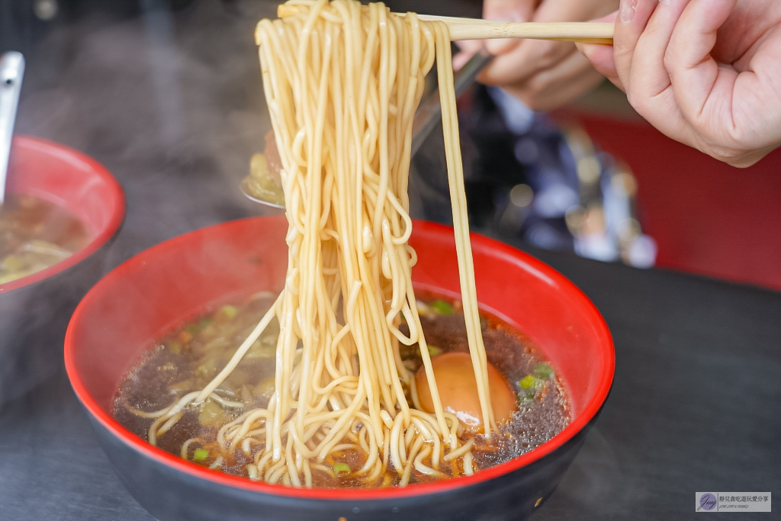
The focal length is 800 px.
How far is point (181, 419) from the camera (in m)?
0.31
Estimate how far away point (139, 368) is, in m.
0.32
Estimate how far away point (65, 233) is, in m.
0.39
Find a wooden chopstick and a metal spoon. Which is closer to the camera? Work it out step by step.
Wooden chopstick: pixel (506, 27), depth ≈ 28.5 cm
Metal spoon: pixel (422, 114), depth ≈ 37.2 cm
Compare the depths: 28.5 < 37.2
Closer: wooden chopstick
